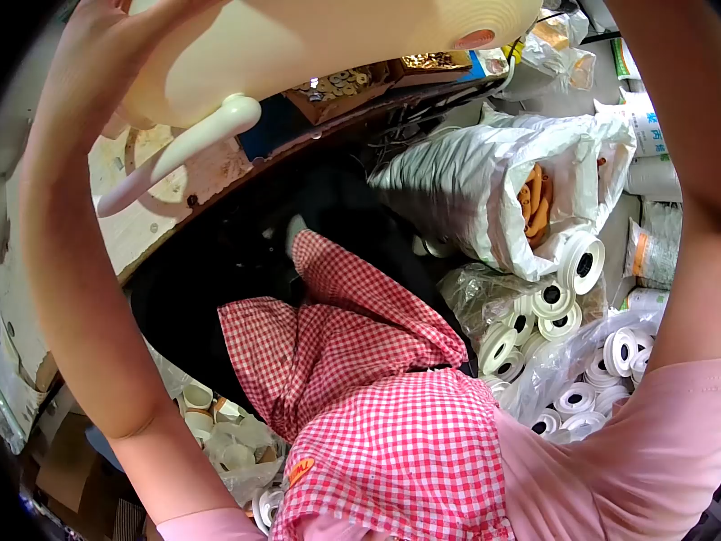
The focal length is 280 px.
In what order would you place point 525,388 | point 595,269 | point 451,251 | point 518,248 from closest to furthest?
point 518,248, point 595,269, point 525,388, point 451,251

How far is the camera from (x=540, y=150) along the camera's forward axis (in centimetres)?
41.8

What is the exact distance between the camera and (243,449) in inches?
27.18

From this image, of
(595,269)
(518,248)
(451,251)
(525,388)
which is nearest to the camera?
(518,248)

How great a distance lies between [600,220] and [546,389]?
1.935 feet

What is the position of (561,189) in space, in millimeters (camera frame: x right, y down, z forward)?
(550, -234, 597)

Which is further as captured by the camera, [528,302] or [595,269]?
[528,302]

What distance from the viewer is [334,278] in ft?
1.41

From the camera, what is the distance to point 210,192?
0.949 feet

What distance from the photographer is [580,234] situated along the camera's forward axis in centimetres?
54.9

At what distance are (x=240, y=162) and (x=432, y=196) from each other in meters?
0.53

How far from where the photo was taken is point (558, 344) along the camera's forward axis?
2.437ft

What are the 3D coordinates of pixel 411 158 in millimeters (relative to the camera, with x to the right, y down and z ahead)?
(152, -352, 806)

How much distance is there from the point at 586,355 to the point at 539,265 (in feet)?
1.85

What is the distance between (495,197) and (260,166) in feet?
1.46

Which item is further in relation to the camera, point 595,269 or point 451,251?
point 451,251

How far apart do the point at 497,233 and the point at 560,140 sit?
10.15 inches

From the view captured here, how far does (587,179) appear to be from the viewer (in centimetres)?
47.7

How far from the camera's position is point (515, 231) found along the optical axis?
1.615ft

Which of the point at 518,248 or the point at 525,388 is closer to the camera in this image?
the point at 518,248

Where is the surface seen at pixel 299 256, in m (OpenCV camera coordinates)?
(-0.107, -0.024, 0.478)

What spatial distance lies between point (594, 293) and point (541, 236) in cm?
34.3

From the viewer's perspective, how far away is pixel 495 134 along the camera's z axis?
543mm
